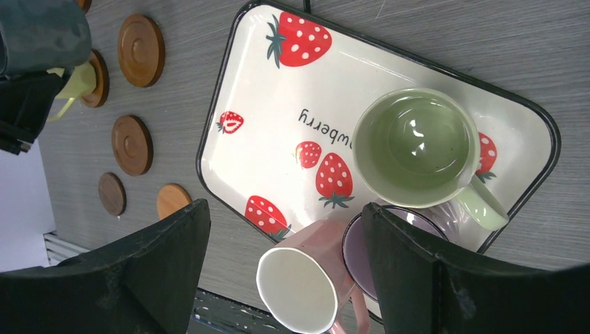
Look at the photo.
How far are the fingers' ends from the light green cup, in centimeters? No need to be exact.

19 centimetres

What's the distance between the gripper's fingertips and the strawberry-print tray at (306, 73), in centimeters? No need to be exact.

23 centimetres

